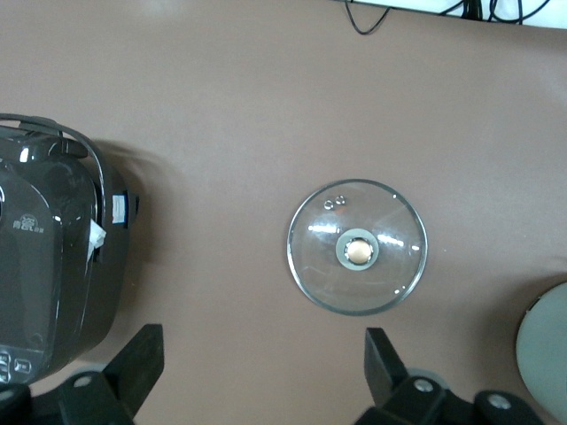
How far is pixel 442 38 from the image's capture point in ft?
1.908

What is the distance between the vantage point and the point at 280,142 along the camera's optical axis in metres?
0.608

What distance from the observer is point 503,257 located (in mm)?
584

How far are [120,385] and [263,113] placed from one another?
55.0 centimetres

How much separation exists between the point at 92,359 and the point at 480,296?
0.721m

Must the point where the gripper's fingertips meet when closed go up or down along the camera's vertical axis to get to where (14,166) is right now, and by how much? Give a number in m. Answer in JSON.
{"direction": "up", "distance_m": 0.127}

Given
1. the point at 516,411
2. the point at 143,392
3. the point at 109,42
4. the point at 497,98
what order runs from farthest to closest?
the point at 109,42 → the point at 497,98 → the point at 143,392 → the point at 516,411

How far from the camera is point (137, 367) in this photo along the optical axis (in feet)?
0.408

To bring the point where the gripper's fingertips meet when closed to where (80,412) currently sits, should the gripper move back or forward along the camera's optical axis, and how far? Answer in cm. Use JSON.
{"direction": "back", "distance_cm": 7.8}

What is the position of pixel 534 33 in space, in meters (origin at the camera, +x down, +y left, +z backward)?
(-0.306, -0.415, -0.570)

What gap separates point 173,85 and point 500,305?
2.279 ft

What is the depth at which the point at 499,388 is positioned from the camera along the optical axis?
1.933 feet

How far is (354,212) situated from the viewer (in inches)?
23.69

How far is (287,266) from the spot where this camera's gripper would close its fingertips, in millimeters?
451

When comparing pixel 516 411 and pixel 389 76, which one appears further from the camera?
pixel 389 76

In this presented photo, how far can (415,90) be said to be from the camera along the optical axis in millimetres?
588

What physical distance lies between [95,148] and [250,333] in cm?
39.9

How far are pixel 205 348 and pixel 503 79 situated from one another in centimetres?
70.4

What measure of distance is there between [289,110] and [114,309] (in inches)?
18.18

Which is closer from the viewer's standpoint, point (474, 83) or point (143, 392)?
point (143, 392)

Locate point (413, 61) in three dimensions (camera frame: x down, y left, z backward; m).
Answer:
(-0.266, -0.218, -0.586)

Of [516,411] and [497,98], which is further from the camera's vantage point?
[497,98]

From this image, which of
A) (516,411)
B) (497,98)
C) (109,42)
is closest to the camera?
(516,411)

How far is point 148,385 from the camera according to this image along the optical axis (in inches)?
5.40

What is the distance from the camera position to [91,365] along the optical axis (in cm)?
65.1

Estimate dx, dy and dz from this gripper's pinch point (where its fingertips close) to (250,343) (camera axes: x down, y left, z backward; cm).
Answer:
(16.9, 5.5, -46.0)

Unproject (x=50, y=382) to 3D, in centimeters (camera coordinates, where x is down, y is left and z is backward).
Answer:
(32.0, 45.4, -65.7)
